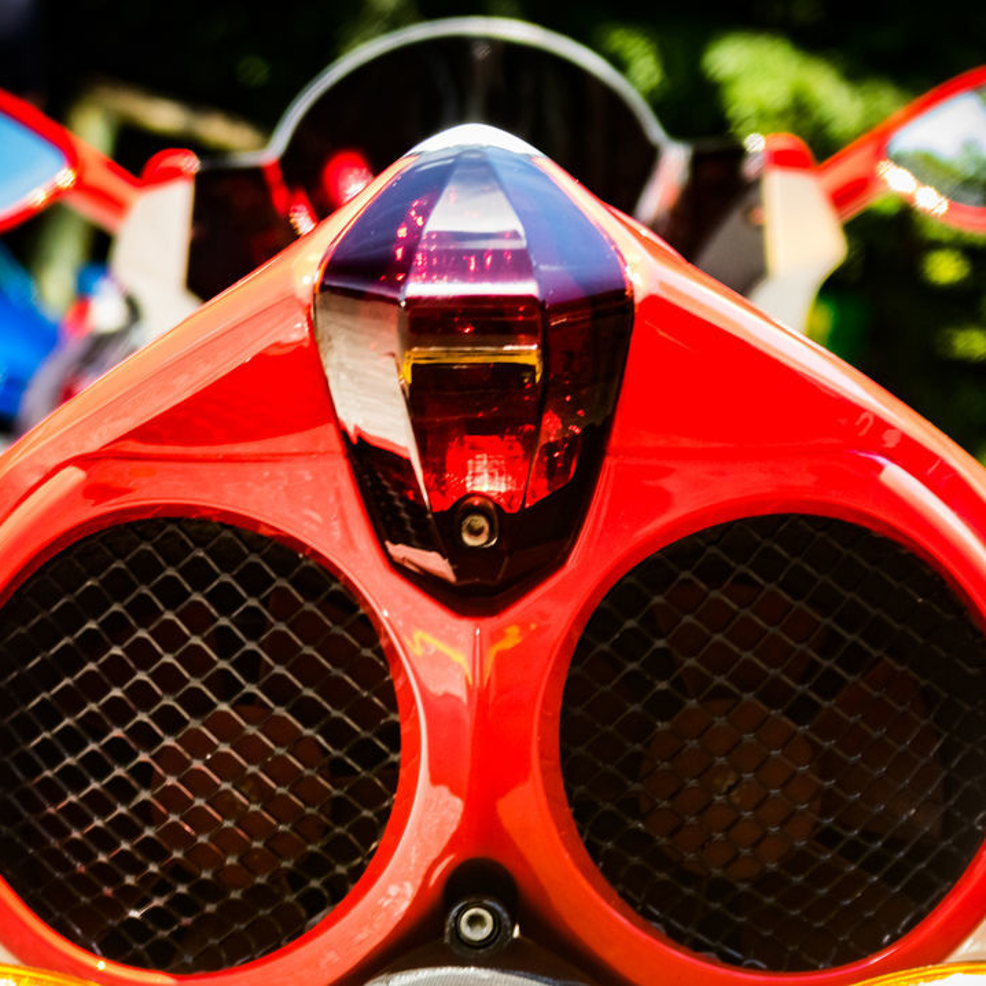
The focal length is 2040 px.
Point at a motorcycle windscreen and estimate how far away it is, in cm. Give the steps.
Location: (475, 98)
Opposite edges: (289, 116), (651, 116)
Size in pixels = 651 - 289 = 362 px
Real size ≈ 21.4 cm
Distance from the camera = focal length * real size / size in pixels = 2040 * 21.4 / 362 = 120.6 cm
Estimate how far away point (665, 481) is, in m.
0.786
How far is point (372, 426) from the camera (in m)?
0.765
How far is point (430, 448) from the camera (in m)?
0.759
